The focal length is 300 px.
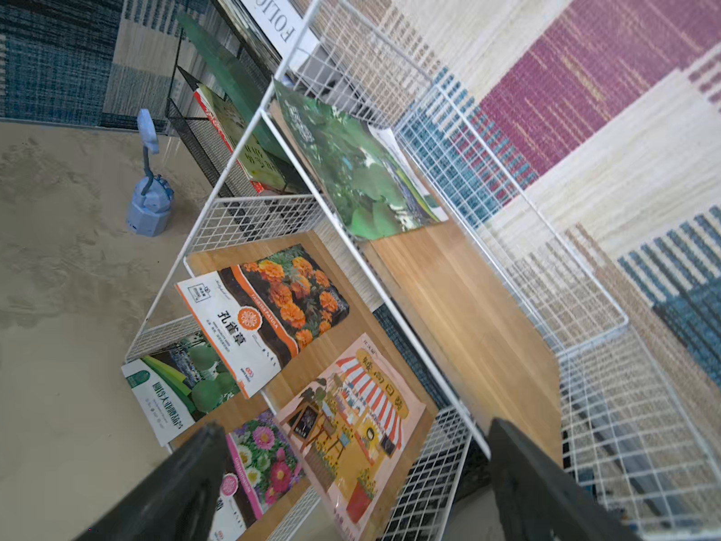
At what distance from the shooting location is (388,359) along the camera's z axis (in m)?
0.40

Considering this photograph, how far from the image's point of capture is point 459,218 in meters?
0.47

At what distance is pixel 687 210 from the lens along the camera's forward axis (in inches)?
14.23

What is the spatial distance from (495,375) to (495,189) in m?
0.34

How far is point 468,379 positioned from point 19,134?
2.463 feet

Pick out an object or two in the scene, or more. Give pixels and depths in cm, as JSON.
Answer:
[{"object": "seed bag", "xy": [351, 398], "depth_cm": 32.1}]

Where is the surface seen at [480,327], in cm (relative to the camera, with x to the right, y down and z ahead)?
(9.1, 4.0, 23.1)

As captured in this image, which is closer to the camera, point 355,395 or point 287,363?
point 287,363

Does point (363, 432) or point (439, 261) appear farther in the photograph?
point (363, 432)

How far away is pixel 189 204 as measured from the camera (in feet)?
2.12

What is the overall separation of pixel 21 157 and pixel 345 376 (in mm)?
612

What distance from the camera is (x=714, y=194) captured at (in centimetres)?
34.7

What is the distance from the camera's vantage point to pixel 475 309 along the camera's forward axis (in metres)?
0.24

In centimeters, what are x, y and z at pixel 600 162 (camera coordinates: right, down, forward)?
(30.7, -12.8, 39.1)

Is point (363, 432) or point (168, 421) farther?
point (168, 421)

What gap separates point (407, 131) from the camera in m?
0.51

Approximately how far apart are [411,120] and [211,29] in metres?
0.48

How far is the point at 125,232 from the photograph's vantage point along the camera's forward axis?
52.2 centimetres
